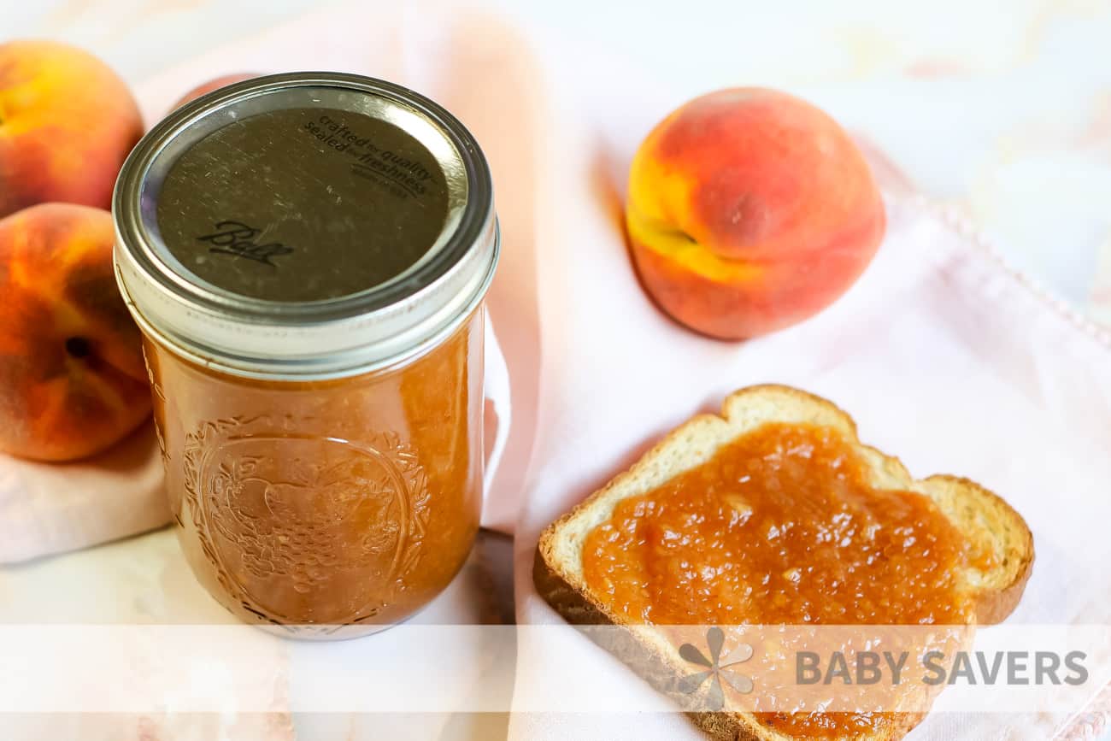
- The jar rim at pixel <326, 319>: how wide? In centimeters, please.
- 8.8 centimeters
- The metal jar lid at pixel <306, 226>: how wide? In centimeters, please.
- 8.9 centimeters
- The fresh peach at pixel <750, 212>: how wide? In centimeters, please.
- 7.7 centimeters
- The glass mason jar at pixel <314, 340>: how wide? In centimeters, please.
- 8.2 centimeters
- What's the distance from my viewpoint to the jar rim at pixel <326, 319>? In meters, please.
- 0.363 meters
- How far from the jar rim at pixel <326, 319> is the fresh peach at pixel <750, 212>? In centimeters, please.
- 18.1 centimeters
